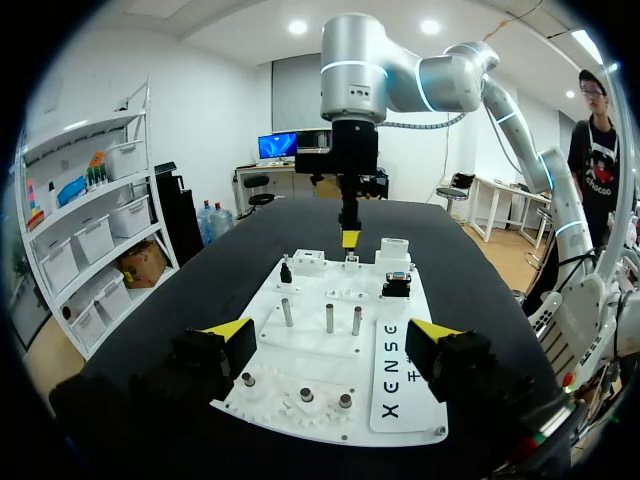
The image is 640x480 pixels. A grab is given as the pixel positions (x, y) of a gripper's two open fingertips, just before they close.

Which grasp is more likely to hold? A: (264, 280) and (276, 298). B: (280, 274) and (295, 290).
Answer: B

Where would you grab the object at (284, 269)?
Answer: [[271, 290], [301, 276]]

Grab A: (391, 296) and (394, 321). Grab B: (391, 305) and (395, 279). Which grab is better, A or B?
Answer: B

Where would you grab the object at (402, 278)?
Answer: [[374, 288], [416, 294]]

